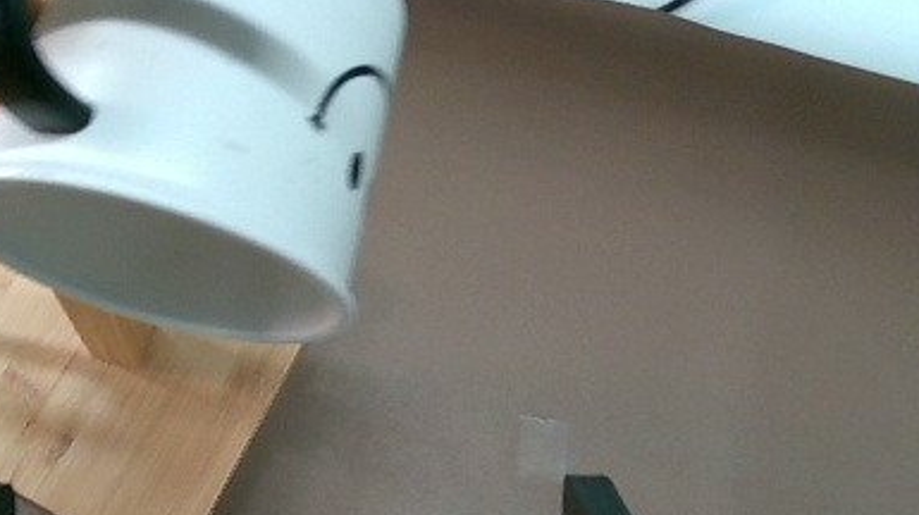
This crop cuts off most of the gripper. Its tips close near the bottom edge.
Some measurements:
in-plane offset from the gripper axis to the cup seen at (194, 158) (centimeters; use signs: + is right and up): [-2.0, 6.0]
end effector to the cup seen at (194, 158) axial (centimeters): 1.9
